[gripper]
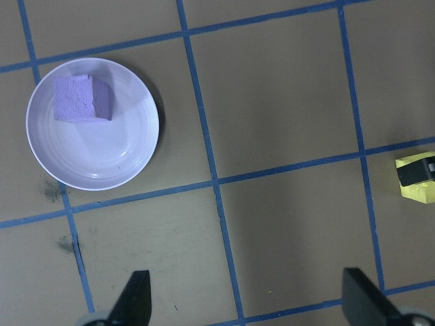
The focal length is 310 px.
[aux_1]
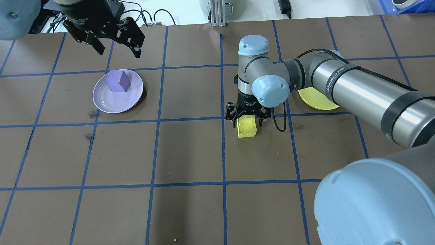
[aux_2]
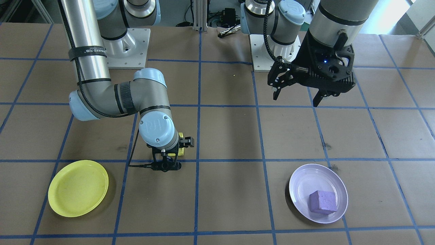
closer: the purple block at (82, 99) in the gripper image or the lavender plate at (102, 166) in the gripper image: purple block
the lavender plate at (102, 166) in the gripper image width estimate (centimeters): 20
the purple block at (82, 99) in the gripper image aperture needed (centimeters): 8
